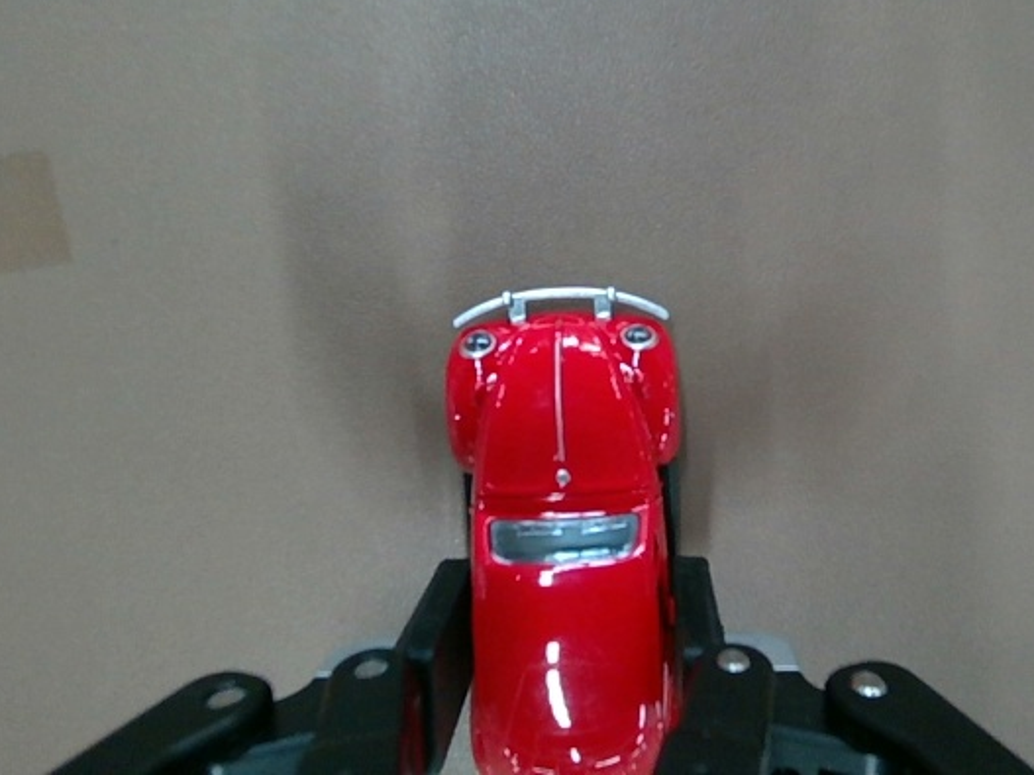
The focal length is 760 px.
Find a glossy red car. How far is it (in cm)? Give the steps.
Position in the image: (562, 397)
Edge pixels: (471, 531), (670, 531)
Size in pixels = 670 - 471 = 199 px
Real size ≈ 3.6 cm
Depth = focal length * real size / size in pixels = 760 * 3.6 / 199 = 13.7 cm
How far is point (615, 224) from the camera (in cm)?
15.9
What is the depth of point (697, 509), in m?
0.167
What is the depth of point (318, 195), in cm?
15.7
